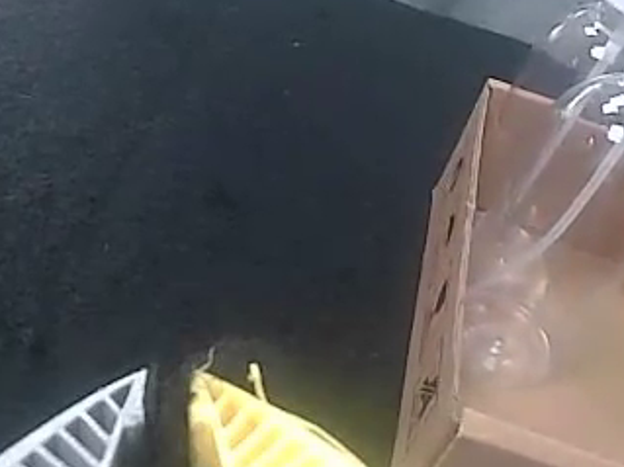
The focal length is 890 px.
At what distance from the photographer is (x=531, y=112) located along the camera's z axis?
0.953 feet

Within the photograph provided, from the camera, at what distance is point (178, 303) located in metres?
0.273

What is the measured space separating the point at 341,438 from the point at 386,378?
29 mm

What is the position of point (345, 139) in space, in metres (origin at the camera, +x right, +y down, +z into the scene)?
(0.013, -0.038, 0.359)

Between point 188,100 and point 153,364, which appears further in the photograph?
point 188,100

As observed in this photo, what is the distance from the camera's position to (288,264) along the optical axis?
0.300m

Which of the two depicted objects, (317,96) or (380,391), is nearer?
(380,391)

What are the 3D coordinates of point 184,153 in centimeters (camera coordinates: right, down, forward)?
(-4.7, -3.0, 32.5)

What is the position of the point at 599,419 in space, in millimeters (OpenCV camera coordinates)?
(88, 57, 283)

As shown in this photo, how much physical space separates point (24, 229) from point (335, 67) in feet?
0.555

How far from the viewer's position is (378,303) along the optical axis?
0.302 m

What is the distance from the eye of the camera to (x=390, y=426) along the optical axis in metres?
0.267

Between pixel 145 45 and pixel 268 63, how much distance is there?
0.053 meters

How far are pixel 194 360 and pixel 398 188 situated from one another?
124 mm

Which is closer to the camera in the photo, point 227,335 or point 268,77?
point 227,335

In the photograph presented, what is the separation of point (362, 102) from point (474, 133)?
8.8cm

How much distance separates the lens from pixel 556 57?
0.906 ft

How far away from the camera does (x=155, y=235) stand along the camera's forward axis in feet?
0.955

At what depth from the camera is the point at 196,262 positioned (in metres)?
0.287

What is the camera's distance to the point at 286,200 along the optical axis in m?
0.322

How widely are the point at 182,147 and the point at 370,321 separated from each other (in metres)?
0.096
